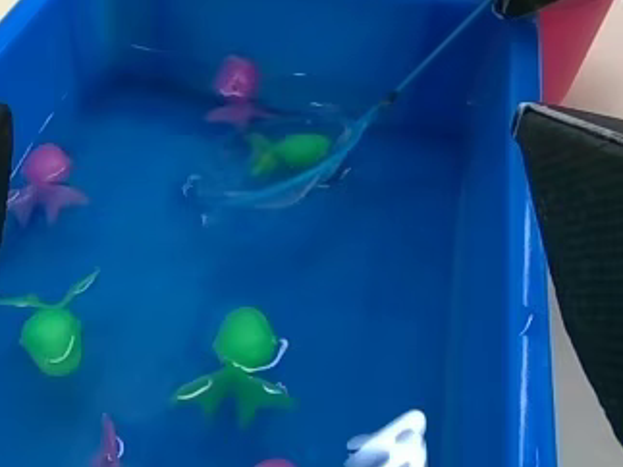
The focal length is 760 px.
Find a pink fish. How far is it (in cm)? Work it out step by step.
Position in the image: (45, 164)
Endpoints: (26, 157), (57, 213)
Apparent span = sqrt((57 - 26)**2 + (213 - 157)**2) = 64 px
Actual span ~ 2.6 cm
Distance from the camera = focal length * actual span / apparent span = 760 * 2.6 / 64 = 30.9 cm
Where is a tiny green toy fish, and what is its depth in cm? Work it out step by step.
Position in the image: (247, 348)
Endpoints: (216, 356), (290, 406)
Apparent span = sqrt((290 - 216)**2 + (406 - 356)**2) = 89 px
Actual span ~ 2.8 cm
Distance from the camera = focal length * actual span / apparent span = 760 * 2.8 / 89 = 23.9 cm
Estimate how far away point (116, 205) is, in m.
0.302
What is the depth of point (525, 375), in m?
0.180
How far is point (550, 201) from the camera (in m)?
0.090
